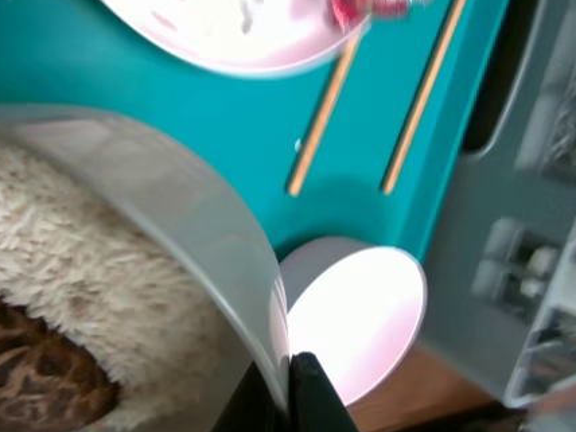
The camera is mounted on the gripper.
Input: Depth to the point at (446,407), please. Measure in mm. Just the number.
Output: 474
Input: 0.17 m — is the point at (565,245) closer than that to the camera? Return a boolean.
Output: false
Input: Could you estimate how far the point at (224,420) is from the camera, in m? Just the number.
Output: 0.063
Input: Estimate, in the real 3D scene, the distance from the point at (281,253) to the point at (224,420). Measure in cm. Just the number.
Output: 21.7
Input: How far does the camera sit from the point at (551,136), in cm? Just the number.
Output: 27.5
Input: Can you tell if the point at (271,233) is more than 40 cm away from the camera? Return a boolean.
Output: false
